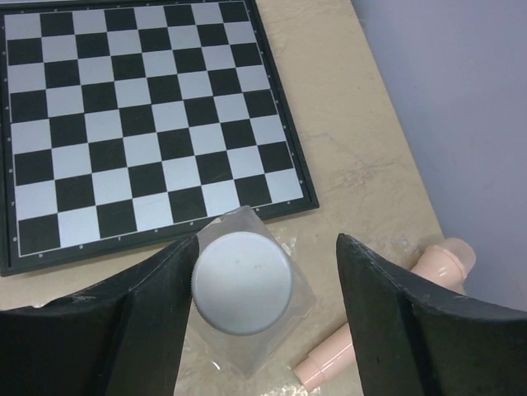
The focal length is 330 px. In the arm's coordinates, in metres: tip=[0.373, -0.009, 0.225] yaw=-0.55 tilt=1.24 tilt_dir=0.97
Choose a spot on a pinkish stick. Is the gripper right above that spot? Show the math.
Pinkish stick: pixel (333, 355)
Spot straight below the gripper: (266, 242)
Offset right in the picture: about 0.087 m
Offset up in the picture: about -0.063 m
Picture right, in the arm's axes = (cos(yaw), sin(yaw)) = (cos(-0.55), sin(-0.55)) = (0.853, -0.523)
Picture up, in the arm's axes = (-sin(yaw), cos(yaw)) = (0.523, 0.853)
Move = offset right * picture right + offset up * picture up = 0.087 * (0.853, -0.523) + (-0.063) * (0.523, 0.853) = (0.041, -0.099) m
Target = tip + move = (0.373, -0.009) + (0.041, -0.099) = (0.414, -0.108) m
Length of the move = sqrt(0.041^2 + (-0.099)^2) = 0.107 m
Lined up (within 0.02 m)? 0.107 >= 0.02, so no
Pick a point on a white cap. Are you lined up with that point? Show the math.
White cap: pixel (241, 282)
Spot straight below the gripper: (266, 242)
Offset right in the picture: about -0.012 m
Offset up in the picture: about -0.021 m
Picture right, in the arm's axes = (cos(yaw), sin(yaw)) = (cos(-0.55), sin(-0.55)) = (0.853, -0.523)
Picture up, in the arm's axes = (-sin(yaw), cos(yaw)) = (0.523, 0.853)
Move = offset right * picture right + offset up * picture up = -0.012 * (0.853, -0.523) + (-0.021) * (0.523, 0.853) = (-0.021, -0.012) m
Target = tip + move = (0.373, -0.009) + (-0.021, -0.012) = (0.352, -0.021) m
Length of the move = sqrt((-0.021)^2 + (-0.012)^2) = 0.024 m
Lined up (within 0.02 m)? 0.024 >= 0.02, so no
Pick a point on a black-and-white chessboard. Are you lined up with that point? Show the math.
Black-and-white chessboard: pixel (140, 107)
Spot straight below the gripper: (266, 242)
Offset right in the picture: about -0.122 m
Offset up in the picture: about 0.191 m
Picture right, in the arm's axes = (cos(yaw), sin(yaw)) = (cos(-0.55), sin(-0.55)) = (0.853, -0.523)
Picture up, in the arm's axes = (-sin(yaw), cos(yaw)) = (0.523, 0.853)
Move = offset right * picture right + offset up * picture up = -0.122 * (0.853, -0.523) + 0.191 * (0.523, 0.853) = (-0.004, 0.227) m
Target = tip + move = (0.373, -0.009) + (-0.004, 0.227) = (0.369, 0.218) m
Length of the move = sqrt((-0.004)^2 + 0.227^2) = 0.227 m
Lined up (within 0.02 m)? 0.227 >= 0.02, so no
